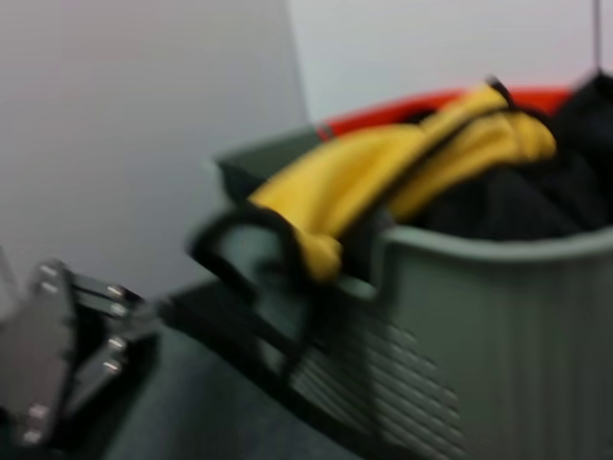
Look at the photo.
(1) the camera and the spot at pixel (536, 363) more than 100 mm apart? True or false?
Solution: True
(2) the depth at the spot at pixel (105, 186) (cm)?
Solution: 65.2
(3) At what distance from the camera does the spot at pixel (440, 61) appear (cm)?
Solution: 54.3
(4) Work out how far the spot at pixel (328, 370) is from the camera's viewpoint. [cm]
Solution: 34.6
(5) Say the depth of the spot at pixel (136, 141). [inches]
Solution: 26.0
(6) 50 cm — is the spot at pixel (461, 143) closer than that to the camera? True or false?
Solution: True
